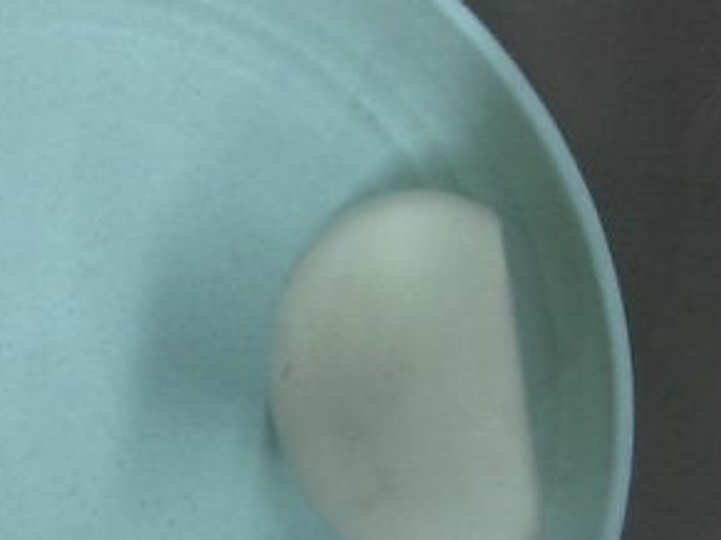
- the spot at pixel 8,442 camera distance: 22 cm
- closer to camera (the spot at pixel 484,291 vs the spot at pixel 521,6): the spot at pixel 484,291
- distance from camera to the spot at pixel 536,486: 19 cm
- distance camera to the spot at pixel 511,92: 19 cm
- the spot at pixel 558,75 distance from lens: 22 cm
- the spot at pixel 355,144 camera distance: 21 cm
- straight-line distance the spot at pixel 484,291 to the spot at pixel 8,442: 10 cm
